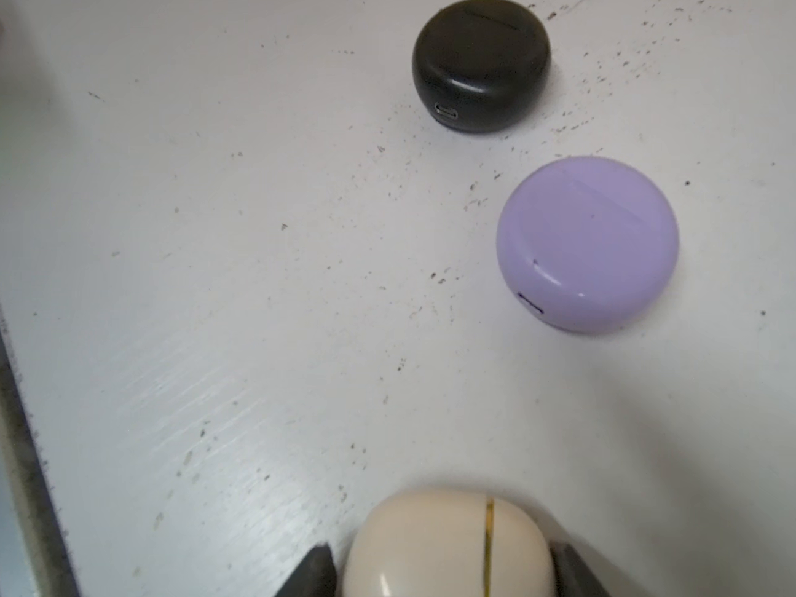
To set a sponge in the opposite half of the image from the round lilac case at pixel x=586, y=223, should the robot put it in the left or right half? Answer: Left
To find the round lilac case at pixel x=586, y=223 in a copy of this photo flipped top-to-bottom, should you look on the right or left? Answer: Right
